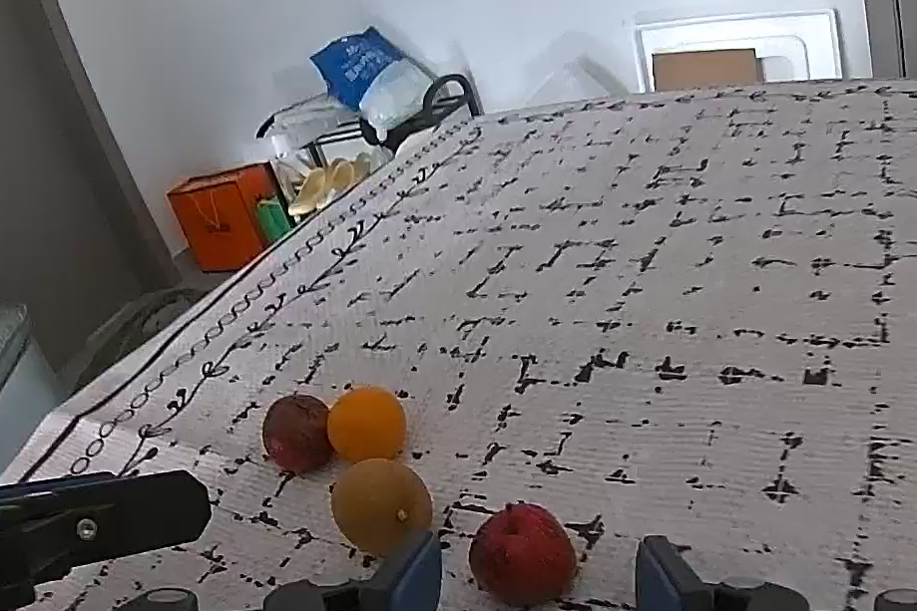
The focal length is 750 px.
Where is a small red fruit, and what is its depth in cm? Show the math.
Position in the image: (523, 556)
Edges: (491, 518), (555, 598)
Size in the image = √((555 − 491)² + (598 − 518)²) = 102 px
Actual size ≈ 2.4 cm
Distance from the camera = focal length × actual size ÷ size in the image = 750 × 2.4 ÷ 102 = 17.6 cm
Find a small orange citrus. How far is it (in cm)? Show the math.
Position in the image: (367, 417)
Edges: (327, 424), (405, 424)
Size in the image = 405 − 327 = 78 px
Actual size ≈ 2.5 cm
Distance from the camera = focal length × actual size ÷ size in the image = 750 × 2.5 ÷ 78 = 24.0 cm
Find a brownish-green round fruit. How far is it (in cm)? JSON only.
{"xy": [378, 497], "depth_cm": 18.9}
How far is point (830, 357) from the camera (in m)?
0.214
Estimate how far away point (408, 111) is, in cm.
177.0
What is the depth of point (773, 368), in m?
0.216
